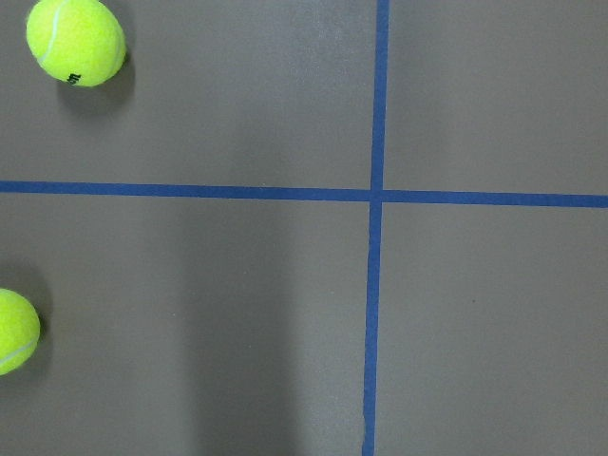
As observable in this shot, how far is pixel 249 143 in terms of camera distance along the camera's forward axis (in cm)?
36.8

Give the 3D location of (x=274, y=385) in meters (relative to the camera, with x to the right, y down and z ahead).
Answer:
(-0.025, 0.133, 0.367)

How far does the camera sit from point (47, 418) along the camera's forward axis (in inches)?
14.87

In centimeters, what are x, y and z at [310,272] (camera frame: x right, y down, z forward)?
(0.5, 3.8, 36.5)

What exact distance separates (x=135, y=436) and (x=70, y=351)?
0.302 ft

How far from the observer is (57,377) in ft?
1.237

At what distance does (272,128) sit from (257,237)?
92 millimetres

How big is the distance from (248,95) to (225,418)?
0.895 ft

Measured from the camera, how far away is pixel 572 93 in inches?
13.89

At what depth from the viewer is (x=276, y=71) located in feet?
1.201

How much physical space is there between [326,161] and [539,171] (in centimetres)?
17.3

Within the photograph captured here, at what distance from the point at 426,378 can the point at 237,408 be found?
160 millimetres

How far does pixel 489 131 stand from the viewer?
1.170 feet

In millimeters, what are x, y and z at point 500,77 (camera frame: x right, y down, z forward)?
(159, -121, 356)

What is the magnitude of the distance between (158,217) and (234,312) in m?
0.103

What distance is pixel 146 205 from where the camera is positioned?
37.3 centimetres

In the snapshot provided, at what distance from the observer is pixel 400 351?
36.2cm

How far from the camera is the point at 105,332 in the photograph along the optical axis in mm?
375
